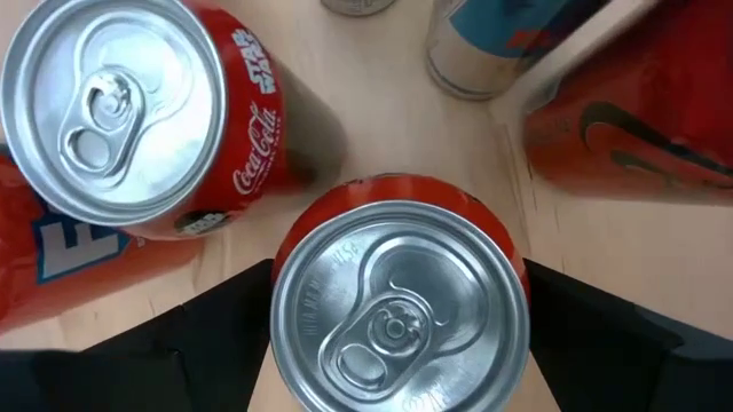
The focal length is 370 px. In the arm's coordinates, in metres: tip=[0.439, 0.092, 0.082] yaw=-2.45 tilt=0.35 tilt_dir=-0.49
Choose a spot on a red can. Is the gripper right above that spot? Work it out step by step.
Red can: at (399, 308)
Going straight down, the gripper lands at: (398, 271)
Gap right in the image ≈ 0.001 m
Gap up in the image ≈ -0.002 m
Image right, in the arm's axes = (cos(yaw), sin(yaw)) = (cos(-2.45), sin(-2.45)) = (-0.770, -0.638)
Image up, in the arm's axes = (-sin(yaw), cos(yaw)) = (0.638, -0.770)
Move = gap right × image right + gap up × image up = 0.001 × (-0.770, -0.638) + (-0.002) × (0.638, -0.770) = (-0.002, 0.001) m
Goal = tip + move = (0.439, 0.092) + (-0.002, 0.001) = (0.437, 0.093) m
Length of the move = √((-0.002)² + 0.001²) = 0.002 m
Lined up (within 0.02 m)? 0.002 < 0.02, so yes
